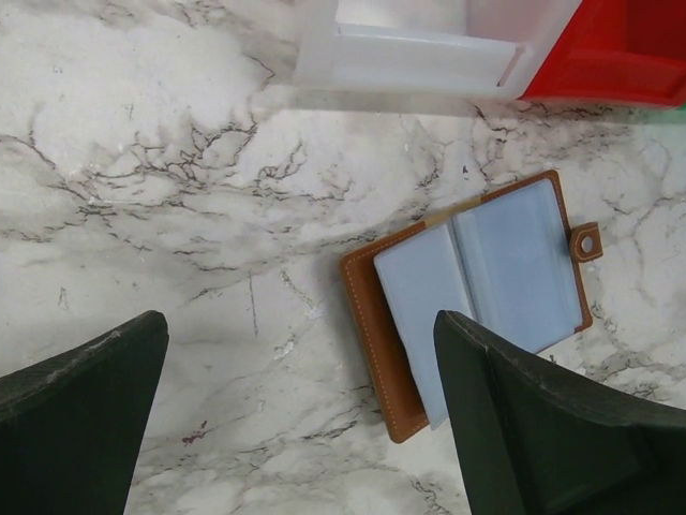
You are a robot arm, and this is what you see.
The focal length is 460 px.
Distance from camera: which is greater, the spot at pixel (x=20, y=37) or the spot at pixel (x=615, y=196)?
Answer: The spot at pixel (x=615, y=196).
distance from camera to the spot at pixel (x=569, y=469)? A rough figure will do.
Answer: 7 centimetres.
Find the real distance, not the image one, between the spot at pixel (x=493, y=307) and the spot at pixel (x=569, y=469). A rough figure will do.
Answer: 20 centimetres.
